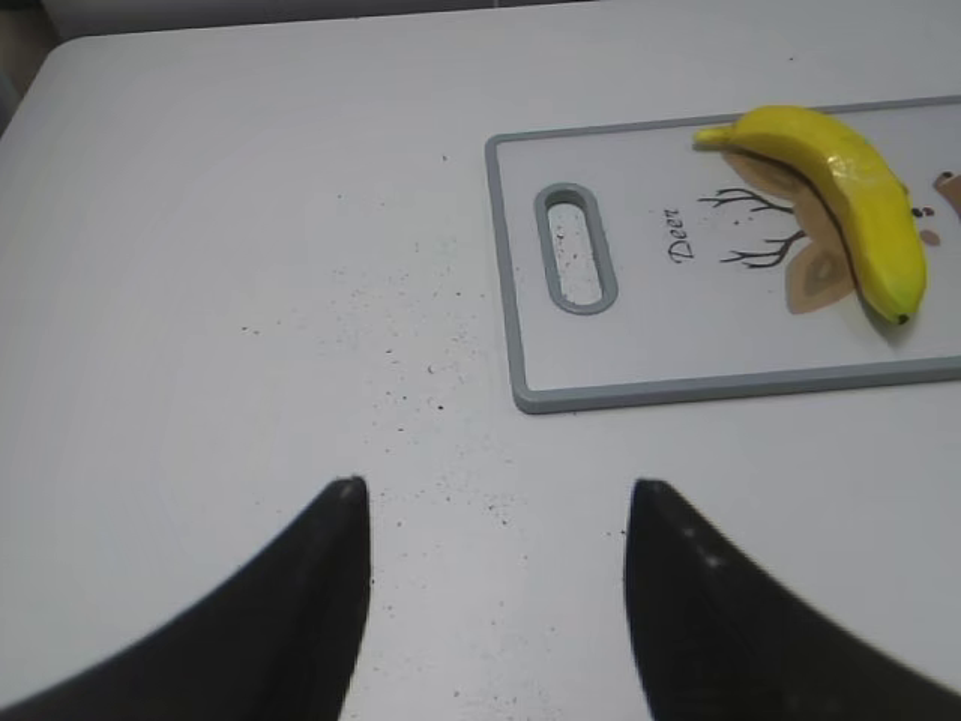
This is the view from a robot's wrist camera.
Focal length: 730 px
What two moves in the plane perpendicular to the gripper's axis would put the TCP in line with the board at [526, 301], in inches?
The gripper should go 0.8 inches right and 2.2 inches down.
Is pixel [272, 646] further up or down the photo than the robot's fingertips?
Pixel [272, 646] is further down in the photo.
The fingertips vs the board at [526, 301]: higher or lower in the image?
In the image, the fingertips appear lower than the board at [526, 301].
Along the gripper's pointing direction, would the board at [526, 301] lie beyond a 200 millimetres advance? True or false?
true
